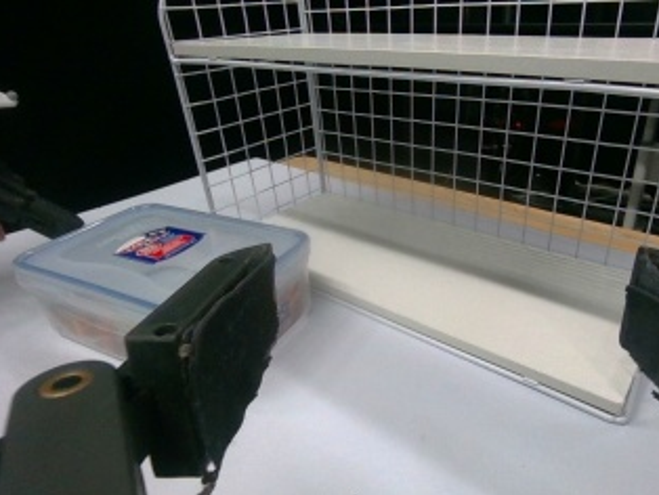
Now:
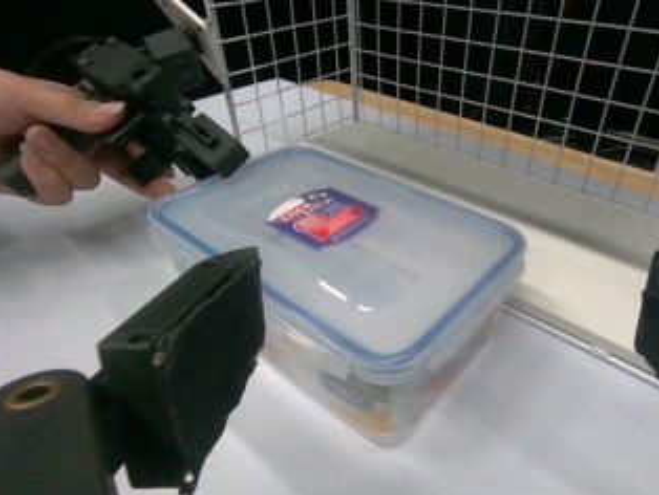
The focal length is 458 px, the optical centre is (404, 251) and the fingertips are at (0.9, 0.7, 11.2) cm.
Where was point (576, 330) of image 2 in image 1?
[507, 363]
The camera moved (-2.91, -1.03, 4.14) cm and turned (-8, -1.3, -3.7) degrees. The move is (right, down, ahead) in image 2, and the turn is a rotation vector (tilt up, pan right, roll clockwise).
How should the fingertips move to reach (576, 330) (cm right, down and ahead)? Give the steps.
In image 1: (507, 363)
Lens distortion: small
Corrected for the turn = (507, 363) rotated by (8, 1.3, 3.7) degrees = (510, 304)
Shift in x = 510 - 576 = -66 px
Pixels from centre = 510 - 404 = 106 px
Depth = (focal length * move right - pixels from centre * move ahead) / shift = (458 * (-2.91) - 106 * 4.14) / (-66) = (-1332.78 - 438.84) / (-66) = -1771.62 / (-66) = 26.8 cm
Right of the camera = (x - centre x) * depth / focal length = (576 - 404) * 26.8 / 458 = 10.1 cm
Down from the camera = (y - centre y) * depth / focal length = (330 - 251) * 26.8 / 458 = 4.6 cm
Offset = (right, down, depth) - fingertips = (10.1, 4.6, 26.8) - (0.9, 0.7, 11.2) = (9.2, 3.9, 15.6) cm
Is that point where the fingertips would close? no
